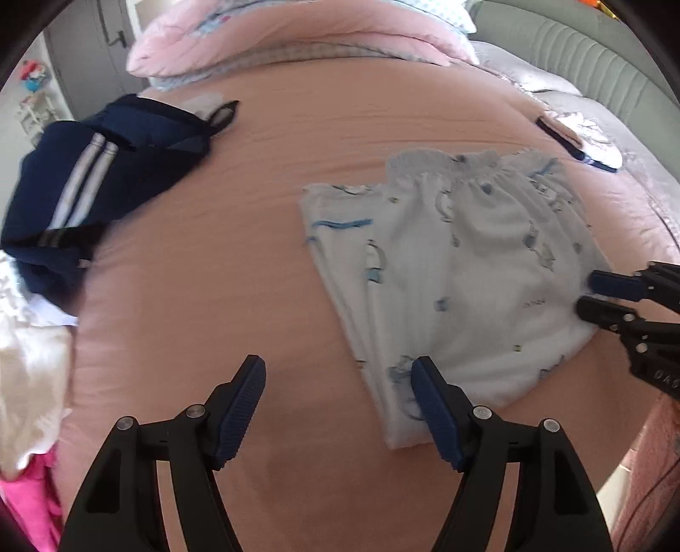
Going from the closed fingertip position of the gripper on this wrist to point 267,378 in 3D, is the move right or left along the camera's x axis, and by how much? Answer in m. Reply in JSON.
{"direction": "left", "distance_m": 0.034}

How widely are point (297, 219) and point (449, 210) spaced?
0.332ft

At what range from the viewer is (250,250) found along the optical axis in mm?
164

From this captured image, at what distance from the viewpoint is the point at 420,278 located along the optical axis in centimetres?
13.4

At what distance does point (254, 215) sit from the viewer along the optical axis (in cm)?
18.0

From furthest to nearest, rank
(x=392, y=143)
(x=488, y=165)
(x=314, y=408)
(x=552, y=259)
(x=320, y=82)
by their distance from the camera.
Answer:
(x=320, y=82) > (x=392, y=143) > (x=488, y=165) > (x=552, y=259) > (x=314, y=408)

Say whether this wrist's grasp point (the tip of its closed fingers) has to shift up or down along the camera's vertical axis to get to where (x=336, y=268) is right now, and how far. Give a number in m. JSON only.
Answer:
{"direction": "up", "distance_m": 0.046}

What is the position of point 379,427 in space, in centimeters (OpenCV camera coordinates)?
(2.0, 6.4, 10.9)

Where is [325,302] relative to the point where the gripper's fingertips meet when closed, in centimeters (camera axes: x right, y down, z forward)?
(-0.6, -2.7, 1.2)

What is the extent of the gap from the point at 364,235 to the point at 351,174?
0.247 feet

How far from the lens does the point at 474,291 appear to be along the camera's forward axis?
5.20 inches

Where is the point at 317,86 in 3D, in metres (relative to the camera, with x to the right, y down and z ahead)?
(-0.031, -0.334, 0.334)

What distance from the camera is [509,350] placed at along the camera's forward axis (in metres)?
0.118

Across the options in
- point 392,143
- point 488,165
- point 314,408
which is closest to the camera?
point 314,408

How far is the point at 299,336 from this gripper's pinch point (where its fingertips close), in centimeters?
2.2

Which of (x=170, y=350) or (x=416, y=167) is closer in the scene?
(x=170, y=350)

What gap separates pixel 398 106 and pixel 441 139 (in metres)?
0.099

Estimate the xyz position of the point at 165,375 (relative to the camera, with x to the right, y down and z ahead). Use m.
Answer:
(-0.099, 0.050, 0.122)

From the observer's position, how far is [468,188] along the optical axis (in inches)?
6.44

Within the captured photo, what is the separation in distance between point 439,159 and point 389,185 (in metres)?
0.048

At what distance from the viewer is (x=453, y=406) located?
0.243ft

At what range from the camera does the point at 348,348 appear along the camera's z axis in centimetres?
12.9

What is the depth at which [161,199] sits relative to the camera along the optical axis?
203mm

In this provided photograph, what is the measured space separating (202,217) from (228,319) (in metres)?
0.098

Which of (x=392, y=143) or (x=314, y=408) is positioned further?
(x=392, y=143)

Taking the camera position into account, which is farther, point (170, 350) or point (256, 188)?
point (256, 188)

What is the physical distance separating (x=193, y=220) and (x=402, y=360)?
18.4 cm
